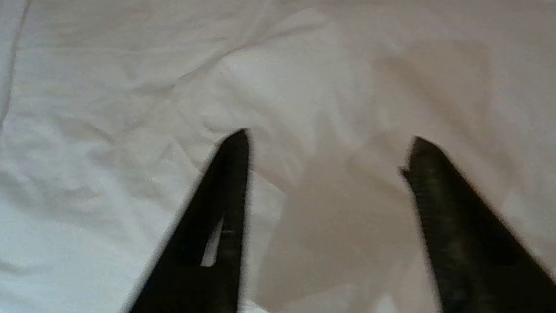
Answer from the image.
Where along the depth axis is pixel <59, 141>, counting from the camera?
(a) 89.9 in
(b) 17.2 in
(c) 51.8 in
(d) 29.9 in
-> (b) 17.2 in
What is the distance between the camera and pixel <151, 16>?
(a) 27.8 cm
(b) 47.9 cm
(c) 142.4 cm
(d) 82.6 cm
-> (b) 47.9 cm
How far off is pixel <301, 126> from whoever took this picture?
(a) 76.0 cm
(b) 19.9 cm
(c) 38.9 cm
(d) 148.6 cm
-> (c) 38.9 cm
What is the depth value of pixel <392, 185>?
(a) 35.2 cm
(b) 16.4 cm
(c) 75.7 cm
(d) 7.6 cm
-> (a) 35.2 cm
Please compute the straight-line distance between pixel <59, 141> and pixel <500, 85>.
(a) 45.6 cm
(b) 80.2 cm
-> (a) 45.6 cm
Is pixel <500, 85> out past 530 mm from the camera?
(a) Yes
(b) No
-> (b) No
